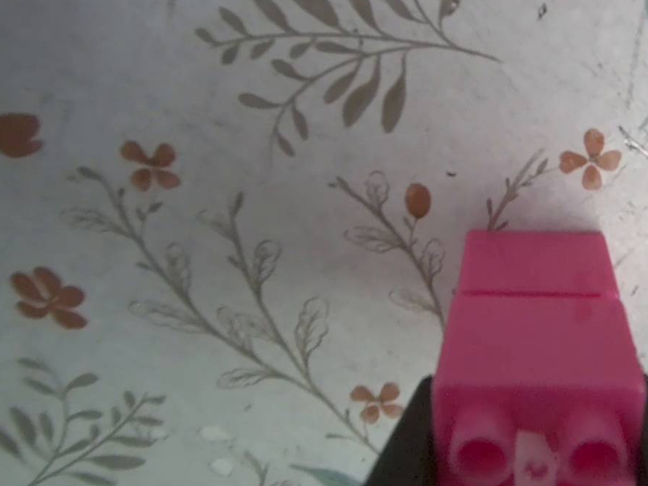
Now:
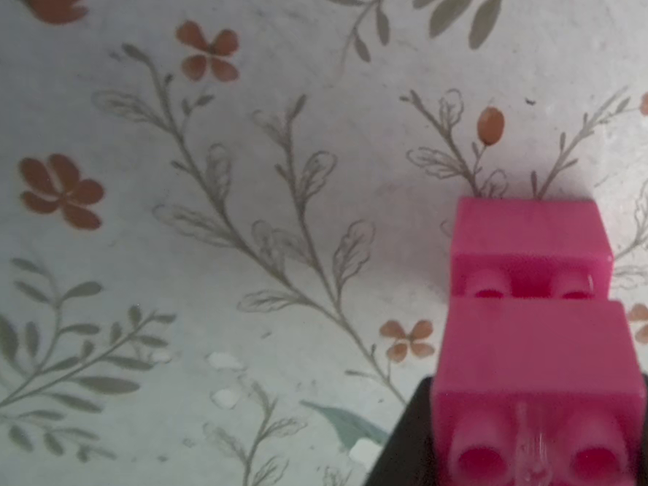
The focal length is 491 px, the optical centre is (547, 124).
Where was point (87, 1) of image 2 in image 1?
[41, 134]
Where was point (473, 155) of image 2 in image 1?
[407, 228]
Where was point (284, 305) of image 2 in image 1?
[258, 380]
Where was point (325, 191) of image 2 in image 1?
[276, 275]
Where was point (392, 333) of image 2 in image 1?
[362, 397]
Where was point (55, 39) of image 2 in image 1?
[21, 170]
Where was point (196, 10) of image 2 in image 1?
[134, 130]
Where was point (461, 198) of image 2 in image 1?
[403, 269]
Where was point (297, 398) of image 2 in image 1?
[286, 463]
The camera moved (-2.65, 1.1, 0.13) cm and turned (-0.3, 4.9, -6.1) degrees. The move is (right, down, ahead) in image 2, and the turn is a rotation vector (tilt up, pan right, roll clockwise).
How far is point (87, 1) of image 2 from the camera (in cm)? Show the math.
Match in image 1: (41, 134)
Lens distortion: small
With the camera's turn undone = (41, 134) rotated by (0.3, -4.9, 6.1) degrees = (-52, 71)
Parallax in x = -52 - 87 = -139 px
Pixels from centre = -52 - 547 = -599 px
Depth = (focal length × move right - pixels from centre × move ahead) / parallax = (491 × (-2.65) - (-599) × 0.13) / (-139) = (-1301.15 - (-77.87)) / (-139) = -1223.28 / (-139) = 8.8 cm
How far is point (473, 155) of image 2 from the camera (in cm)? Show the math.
Match in image 1: (407, 228)
Lens distortion: small, but non-square pixels can throw off triangulation
Depth by eye ≈ 10.3 cm
